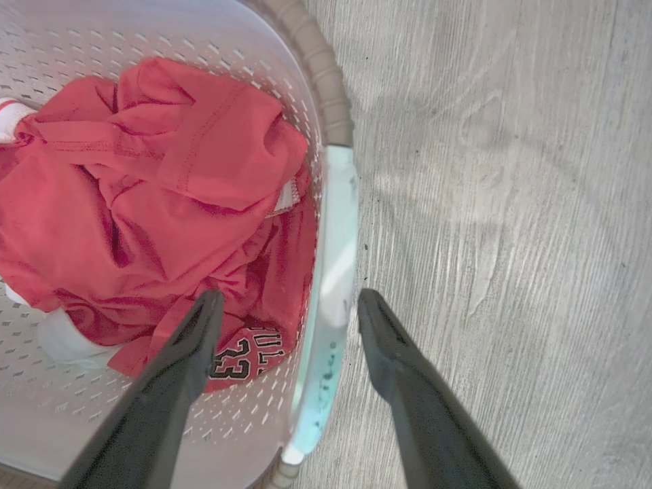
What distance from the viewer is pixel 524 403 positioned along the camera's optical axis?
0.276 metres

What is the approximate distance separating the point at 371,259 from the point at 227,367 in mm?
131

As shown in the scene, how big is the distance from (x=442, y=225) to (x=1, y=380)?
0.319 meters

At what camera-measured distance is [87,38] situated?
0.486 ft

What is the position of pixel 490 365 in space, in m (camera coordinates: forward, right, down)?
(0.272, 0.125, 0.093)

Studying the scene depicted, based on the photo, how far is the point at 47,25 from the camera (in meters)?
0.139

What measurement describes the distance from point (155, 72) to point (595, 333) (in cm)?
34.1

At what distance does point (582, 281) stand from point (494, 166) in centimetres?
10.5

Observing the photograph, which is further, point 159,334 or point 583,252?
point 583,252

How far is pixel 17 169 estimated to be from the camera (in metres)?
0.196

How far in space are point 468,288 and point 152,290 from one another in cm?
22.6

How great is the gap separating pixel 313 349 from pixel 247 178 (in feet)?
0.315

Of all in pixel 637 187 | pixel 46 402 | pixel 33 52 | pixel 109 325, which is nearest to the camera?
pixel 33 52

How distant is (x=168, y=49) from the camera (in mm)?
151

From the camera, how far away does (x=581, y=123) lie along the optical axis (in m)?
0.242

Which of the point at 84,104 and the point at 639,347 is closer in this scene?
the point at 84,104

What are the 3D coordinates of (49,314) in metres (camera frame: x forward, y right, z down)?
(0.221, -0.204, 0.052)

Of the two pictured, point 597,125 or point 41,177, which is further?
point 597,125

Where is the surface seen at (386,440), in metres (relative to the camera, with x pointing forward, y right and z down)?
(0.279, 0.048, 0.160)

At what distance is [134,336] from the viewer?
0.730 feet

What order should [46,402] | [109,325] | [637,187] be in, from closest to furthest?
[46,402] → [109,325] → [637,187]

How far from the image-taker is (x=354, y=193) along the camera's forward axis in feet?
0.333

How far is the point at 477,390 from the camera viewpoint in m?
0.275
